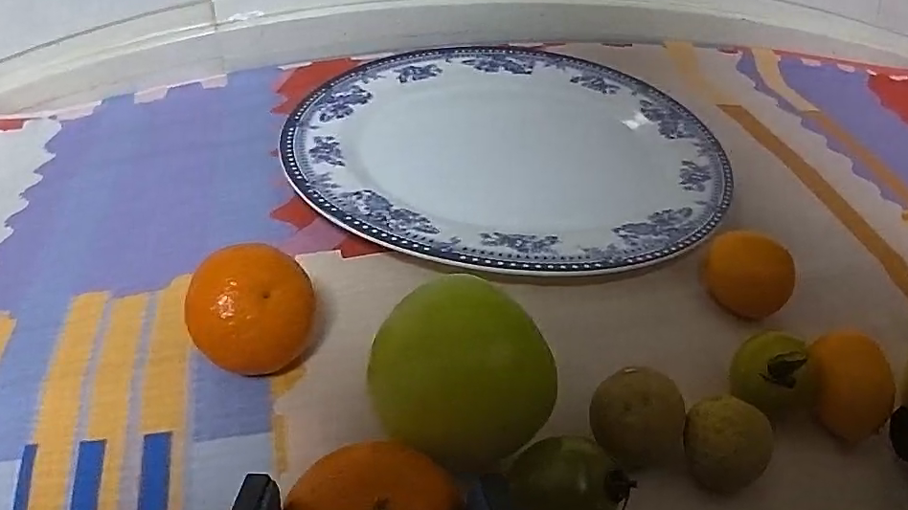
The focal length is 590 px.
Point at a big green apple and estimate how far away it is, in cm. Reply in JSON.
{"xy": [462, 370], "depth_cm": 12.6}
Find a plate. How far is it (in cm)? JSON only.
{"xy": [503, 161], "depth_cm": 25.6}
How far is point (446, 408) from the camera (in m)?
0.13
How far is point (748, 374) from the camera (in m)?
0.14
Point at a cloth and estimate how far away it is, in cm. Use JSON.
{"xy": [73, 381], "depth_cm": 18.7}
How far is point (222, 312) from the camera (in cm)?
16.1
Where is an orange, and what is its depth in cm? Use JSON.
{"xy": [249, 311], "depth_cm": 16.2}
